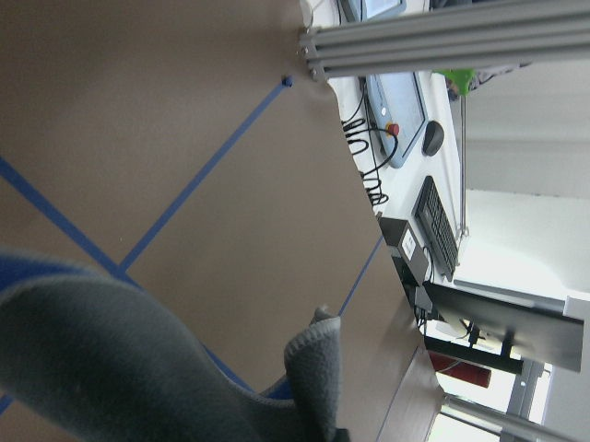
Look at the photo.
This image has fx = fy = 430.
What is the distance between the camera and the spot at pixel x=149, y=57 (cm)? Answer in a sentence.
The range from the camera to the spot at pixel x=149, y=57 is 40.3 cm.
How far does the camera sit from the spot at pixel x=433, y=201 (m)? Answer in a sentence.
The z-distance from the camera to the spot at pixel x=433, y=201 is 1.299 m.
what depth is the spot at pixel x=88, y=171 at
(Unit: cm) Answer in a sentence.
The spot at pixel x=88, y=171 lies at roughly 37.0 cm from the camera.
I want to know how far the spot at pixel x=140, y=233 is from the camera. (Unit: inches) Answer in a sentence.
Seen from the camera, the spot at pixel x=140, y=233 lies at a depth of 16.5 in.
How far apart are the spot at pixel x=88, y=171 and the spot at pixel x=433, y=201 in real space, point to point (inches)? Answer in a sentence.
Measured in 3D, the distance from the spot at pixel x=88, y=171 to the spot at pixel x=433, y=201 is 43.5 in.
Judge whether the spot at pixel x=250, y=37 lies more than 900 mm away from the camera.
No
